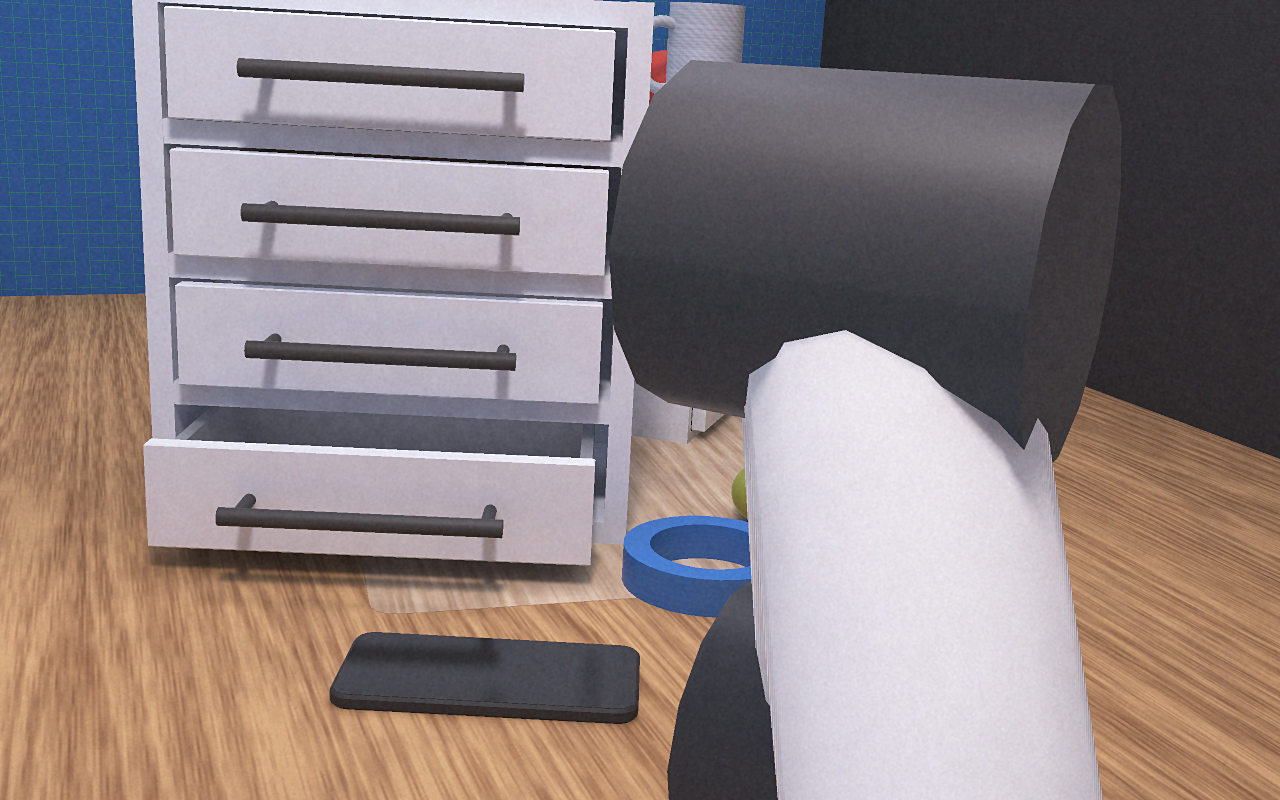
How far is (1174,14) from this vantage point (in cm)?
126.1

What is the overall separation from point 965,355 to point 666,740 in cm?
41.2

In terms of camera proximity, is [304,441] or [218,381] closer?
[218,381]

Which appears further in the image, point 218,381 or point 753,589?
point 218,381

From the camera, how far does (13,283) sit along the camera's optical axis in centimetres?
155.2

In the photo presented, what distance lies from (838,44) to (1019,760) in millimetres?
1680

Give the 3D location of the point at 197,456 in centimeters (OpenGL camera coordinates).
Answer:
(-26.5, -3.4, -78.4)

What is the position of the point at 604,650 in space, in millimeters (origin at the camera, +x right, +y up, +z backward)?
(-19, -137, -714)

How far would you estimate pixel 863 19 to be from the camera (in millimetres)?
1765

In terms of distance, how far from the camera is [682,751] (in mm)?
388

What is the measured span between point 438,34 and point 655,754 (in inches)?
17.34

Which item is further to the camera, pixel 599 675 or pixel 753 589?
pixel 599 675

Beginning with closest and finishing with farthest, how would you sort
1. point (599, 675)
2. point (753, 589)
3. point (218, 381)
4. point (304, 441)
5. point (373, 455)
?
point (753, 589) < point (599, 675) < point (373, 455) < point (218, 381) < point (304, 441)

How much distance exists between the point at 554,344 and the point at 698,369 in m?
0.530

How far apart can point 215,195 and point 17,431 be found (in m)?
0.376

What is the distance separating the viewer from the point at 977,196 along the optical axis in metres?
0.267

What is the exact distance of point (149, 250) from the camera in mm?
830

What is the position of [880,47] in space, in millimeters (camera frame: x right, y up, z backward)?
(318, 466, -1731)

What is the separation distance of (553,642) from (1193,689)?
13.97 inches

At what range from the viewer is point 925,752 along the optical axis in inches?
10.19

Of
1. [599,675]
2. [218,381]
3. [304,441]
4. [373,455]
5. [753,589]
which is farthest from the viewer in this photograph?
[304,441]

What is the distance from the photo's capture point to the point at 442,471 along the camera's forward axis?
78.8 cm

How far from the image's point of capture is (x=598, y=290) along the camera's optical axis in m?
0.842
